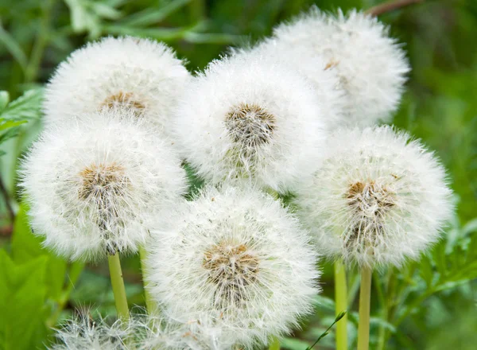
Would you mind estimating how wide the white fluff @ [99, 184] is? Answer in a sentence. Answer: My estimate is 4.5 centimetres.
